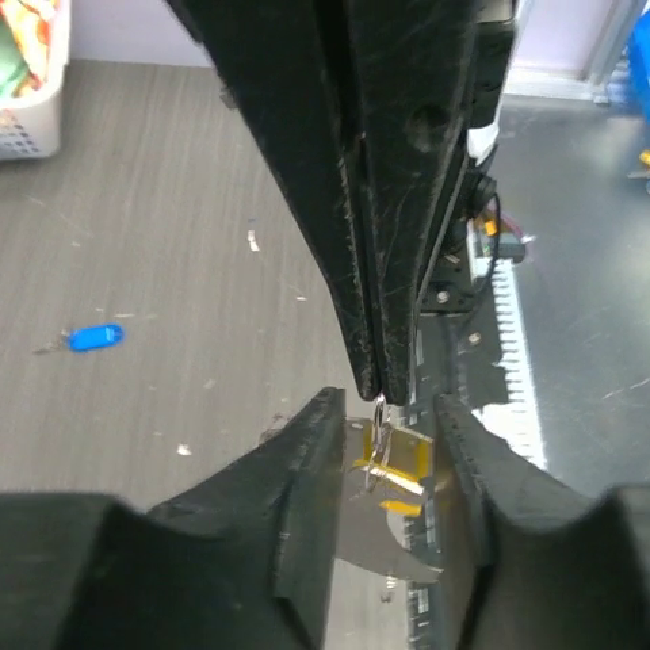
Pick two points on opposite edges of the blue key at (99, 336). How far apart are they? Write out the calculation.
Physical size: about 4.9 cm
Opposite edges: (68, 343), (122, 332)
Size in the image = sqrt((122 - 68)^2 + (343 - 332)^2) = 55 px
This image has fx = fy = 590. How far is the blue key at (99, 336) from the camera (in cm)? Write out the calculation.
Distance = focal length * physical size / size in the image = 590 * 4.9 / 55 = 52.6 cm
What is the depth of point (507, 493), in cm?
8.0
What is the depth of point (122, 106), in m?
0.708
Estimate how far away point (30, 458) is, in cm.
48.8
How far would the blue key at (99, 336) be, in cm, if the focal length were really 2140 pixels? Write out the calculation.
Distance = focal length * physical size / size in the image = 2140 * 4.9 / 55 = 190.7 cm
